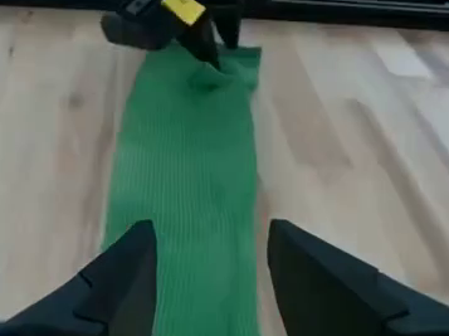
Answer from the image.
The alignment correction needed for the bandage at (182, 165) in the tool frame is 0.5 cm left and 3.8 cm down.
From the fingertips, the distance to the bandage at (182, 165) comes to 17.8 cm.
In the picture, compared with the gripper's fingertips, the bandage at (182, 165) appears higher.
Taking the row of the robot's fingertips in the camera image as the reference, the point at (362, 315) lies below it.
